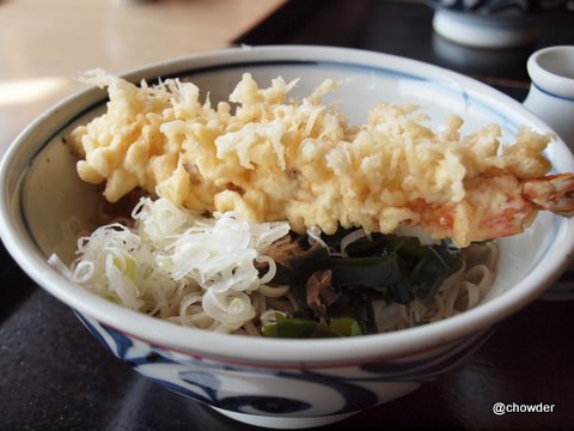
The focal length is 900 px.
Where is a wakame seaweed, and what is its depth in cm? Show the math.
Location: (362, 280)
Opposite edges: (264, 333), (460, 254)
Size in the image = √((460 − 264)² + (333 − 254)²) = 211 px
Real size ≈ 6.3 cm
Distance from the camera = focal length × real size ÷ size in the image = 900 × 6.3 ÷ 211 = 26.9 cm
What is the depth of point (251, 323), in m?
0.265
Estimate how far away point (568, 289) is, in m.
0.308
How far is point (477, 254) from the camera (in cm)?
28.9
